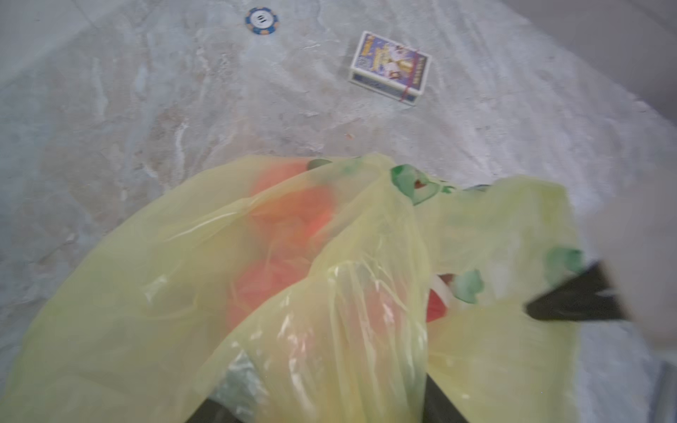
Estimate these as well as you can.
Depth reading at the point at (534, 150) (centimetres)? About 29.4 cm
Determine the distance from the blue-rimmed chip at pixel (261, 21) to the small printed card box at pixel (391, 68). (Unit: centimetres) About 16.7 cm
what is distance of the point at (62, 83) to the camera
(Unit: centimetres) About 24.1 cm
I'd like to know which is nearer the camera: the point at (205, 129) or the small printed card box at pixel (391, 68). The point at (205, 129)
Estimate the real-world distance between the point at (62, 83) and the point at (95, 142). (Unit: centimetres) About 7.7 cm
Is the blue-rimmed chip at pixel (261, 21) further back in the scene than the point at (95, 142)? Yes
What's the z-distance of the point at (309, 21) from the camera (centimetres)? About 29.8 cm
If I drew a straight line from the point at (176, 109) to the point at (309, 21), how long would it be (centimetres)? About 19.1 cm
